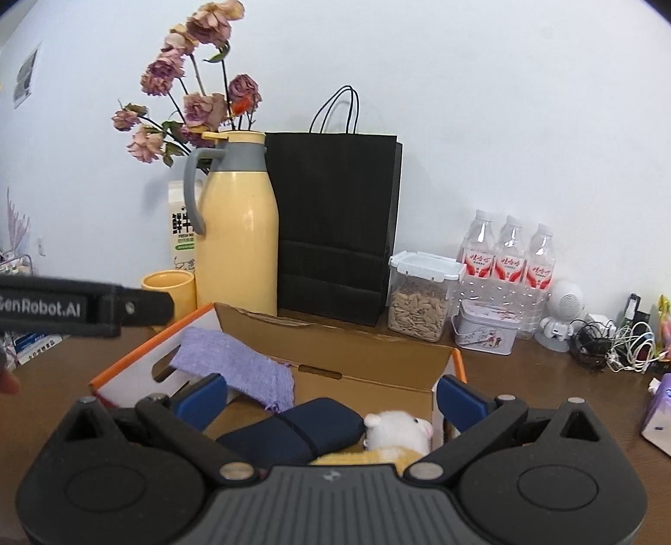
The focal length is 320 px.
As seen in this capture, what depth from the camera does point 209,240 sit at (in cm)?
45.5

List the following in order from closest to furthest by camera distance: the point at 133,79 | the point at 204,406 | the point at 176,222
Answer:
the point at 204,406 < the point at 176,222 < the point at 133,79

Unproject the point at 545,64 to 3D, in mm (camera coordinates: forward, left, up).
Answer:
(447, -423, 436)

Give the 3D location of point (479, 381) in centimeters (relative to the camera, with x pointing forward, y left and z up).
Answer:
(41.5, -21.0, -15.4)

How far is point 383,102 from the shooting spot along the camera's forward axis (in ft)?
1.89

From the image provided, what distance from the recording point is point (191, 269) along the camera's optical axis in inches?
23.59

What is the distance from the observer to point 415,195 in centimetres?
60.7

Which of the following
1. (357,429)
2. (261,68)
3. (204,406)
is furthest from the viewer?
(261,68)

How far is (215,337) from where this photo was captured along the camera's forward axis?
0.35 meters

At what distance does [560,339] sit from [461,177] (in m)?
0.38

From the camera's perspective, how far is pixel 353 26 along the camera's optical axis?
1.772ft

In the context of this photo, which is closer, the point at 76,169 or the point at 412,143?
the point at 412,143

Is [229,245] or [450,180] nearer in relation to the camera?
[229,245]

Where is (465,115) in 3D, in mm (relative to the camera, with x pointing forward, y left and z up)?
(536, -250, 310)

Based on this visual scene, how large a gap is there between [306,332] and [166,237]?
62.6 cm

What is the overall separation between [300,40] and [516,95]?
46.6 centimetres

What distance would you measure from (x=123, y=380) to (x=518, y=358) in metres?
0.58

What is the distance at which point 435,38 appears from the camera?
19.84 inches

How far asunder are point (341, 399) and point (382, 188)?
0.33 metres

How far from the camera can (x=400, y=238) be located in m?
0.64

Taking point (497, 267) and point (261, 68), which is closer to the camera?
point (497, 267)

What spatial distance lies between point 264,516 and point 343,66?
0.71 metres

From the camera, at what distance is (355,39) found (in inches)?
21.62
